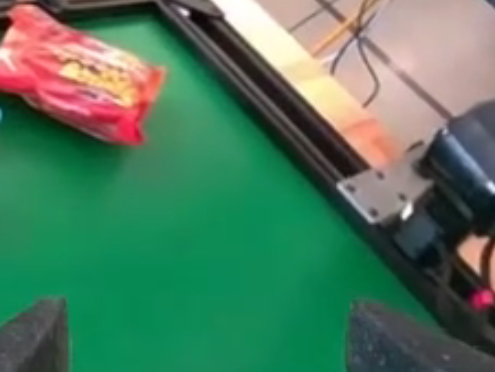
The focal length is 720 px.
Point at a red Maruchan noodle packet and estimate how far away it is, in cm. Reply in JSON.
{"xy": [78, 78], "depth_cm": 58.1}
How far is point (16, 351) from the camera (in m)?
0.09
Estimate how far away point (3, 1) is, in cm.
69.3
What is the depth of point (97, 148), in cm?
59.5
